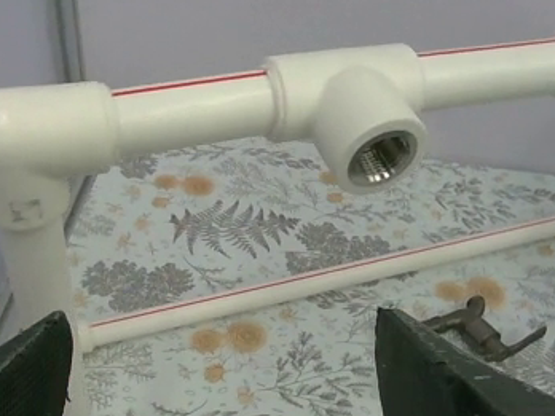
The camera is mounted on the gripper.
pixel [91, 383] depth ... 0.565 m
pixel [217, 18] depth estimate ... 0.775 m
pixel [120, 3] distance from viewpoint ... 0.766 m
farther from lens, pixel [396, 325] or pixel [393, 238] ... pixel [393, 238]
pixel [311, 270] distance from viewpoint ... 0.706 m
